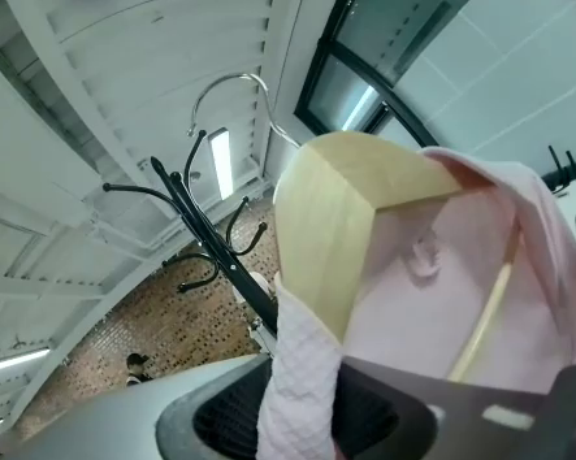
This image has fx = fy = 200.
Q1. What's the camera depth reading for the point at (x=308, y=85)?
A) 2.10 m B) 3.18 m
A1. A

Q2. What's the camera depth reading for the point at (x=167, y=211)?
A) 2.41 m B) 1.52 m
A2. A

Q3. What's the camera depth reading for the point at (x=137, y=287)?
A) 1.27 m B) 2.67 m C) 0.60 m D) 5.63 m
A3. B

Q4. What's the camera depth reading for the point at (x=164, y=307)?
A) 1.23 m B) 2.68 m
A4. B

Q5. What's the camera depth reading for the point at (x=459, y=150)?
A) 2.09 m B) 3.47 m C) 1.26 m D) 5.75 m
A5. C

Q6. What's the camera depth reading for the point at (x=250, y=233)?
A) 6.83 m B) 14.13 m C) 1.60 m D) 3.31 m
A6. D

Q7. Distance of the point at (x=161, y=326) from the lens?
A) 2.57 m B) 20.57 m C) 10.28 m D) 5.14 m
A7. A

